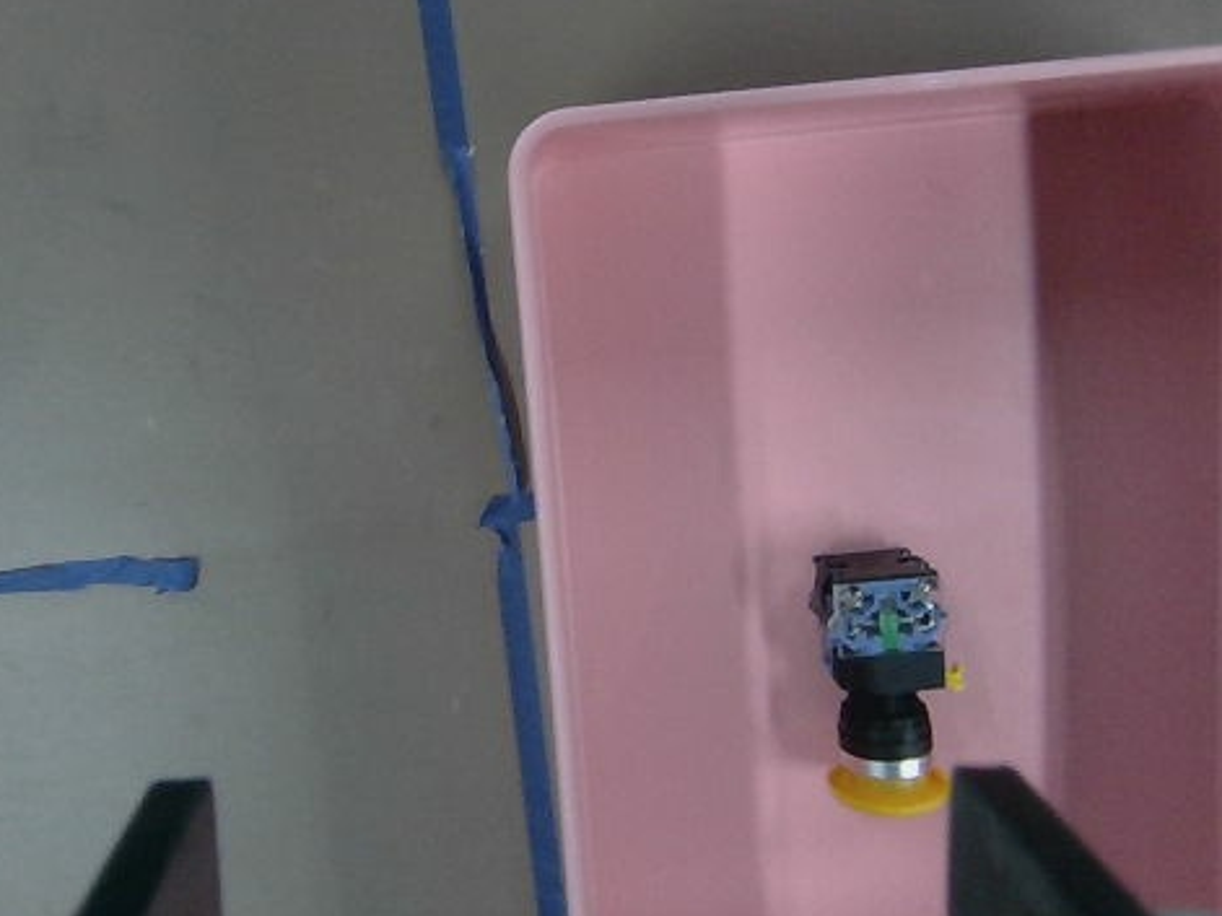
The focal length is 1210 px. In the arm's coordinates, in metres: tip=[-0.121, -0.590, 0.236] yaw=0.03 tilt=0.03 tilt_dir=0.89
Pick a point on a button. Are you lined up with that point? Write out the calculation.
Button: pixel (883, 686)
Spot straight below the gripper: (515, 486)
Error right in the image: about 0.109 m
Error up in the image: about -0.059 m
Image right, in the arm's axes = (cos(yaw), sin(yaw)) = (cos(0.03), sin(0.03)) = (1.000, 0.030)
Image up, in the arm's axes = (-sin(yaw), cos(yaw)) = (-0.030, 1.000)
Move = error right * image right + error up * image up = 0.109 * (1.000, 0.030) + (-0.059) * (-0.030, 1.000) = (0.111, -0.056) m
New position = tip + move = (-0.121, -0.590) + (0.111, -0.056) = (-0.010, -0.646) m
Length of the move = sqrt(0.111^2 + (-0.056)^2) = 0.124 m
Lined up (within 0.02 m)? 0.124 >= 0.02, so no
